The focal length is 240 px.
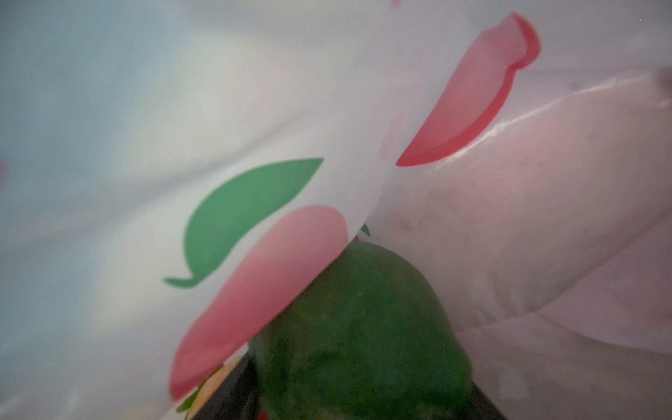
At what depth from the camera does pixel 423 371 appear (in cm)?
6.2

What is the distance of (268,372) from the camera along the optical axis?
0.226ft

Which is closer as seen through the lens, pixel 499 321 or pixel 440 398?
pixel 440 398

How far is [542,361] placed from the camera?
0.08 meters

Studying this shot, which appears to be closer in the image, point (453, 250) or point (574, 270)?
point (574, 270)

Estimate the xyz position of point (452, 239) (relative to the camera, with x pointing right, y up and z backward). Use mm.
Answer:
(49, -9, -105)

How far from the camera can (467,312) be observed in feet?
0.32

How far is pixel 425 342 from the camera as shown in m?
0.07

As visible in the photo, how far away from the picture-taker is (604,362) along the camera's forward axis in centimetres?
7.4

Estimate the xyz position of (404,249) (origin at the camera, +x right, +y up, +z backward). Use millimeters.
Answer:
(31, -14, -117)

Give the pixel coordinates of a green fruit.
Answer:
(359, 327)

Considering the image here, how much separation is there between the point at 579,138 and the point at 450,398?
92 millimetres

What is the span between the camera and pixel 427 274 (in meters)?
0.11

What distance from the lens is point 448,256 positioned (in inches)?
4.13

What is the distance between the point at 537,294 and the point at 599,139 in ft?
0.18
